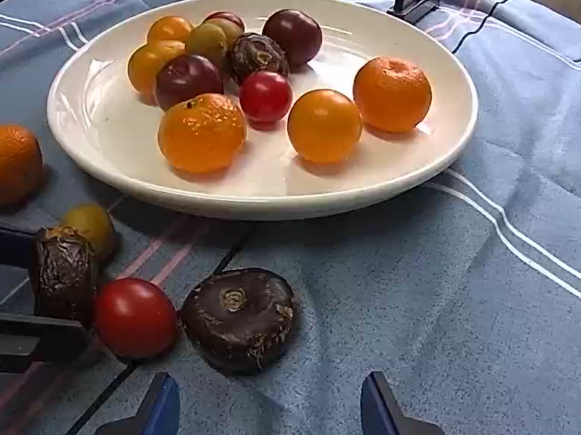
Query: Is it the smooth red fruit near (134, 313) or the wide white plate that's closer to the camera?
Result: The smooth red fruit is the nearer one.
Query: Grasp planning: width of the smooth red fruit near (134, 313) in m?
Result: About 0.030m, judging by the image.
